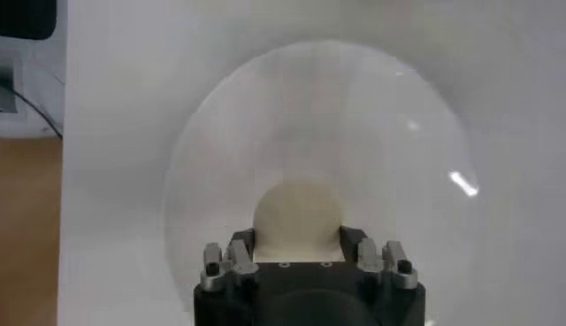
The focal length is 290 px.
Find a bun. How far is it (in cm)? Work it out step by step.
Position in the image: (297, 219)
Opposite edges: (254, 220), (341, 220)
Size in pixels = 341 - 254 = 87 px
Actual size ≈ 7.0 cm
Depth = focal length × actual size / size in pixels = 290 × 7.0 / 87 = 23.3 cm
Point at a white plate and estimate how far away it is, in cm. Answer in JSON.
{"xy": [389, 133], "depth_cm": 29.6}
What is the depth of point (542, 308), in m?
0.362
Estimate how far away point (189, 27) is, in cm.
26.1
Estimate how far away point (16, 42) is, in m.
0.656
